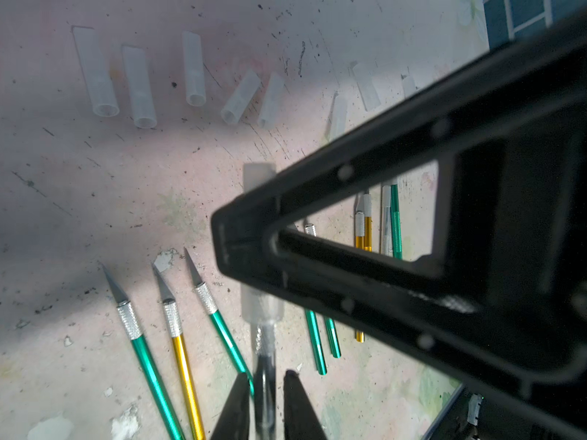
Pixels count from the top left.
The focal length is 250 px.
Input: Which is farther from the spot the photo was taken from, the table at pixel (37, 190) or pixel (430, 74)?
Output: The more distant is pixel (430, 74).
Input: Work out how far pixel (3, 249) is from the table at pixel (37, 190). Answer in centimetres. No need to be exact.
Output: It's about 3 centimetres.
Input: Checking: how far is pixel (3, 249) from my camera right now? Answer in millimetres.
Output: 103 millimetres from the camera.
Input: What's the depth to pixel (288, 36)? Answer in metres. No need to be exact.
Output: Depth: 0.20 metres.
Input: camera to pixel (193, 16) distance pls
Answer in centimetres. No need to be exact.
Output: 16 centimetres, roughly.
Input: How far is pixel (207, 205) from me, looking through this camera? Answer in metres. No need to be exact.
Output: About 0.16 metres.
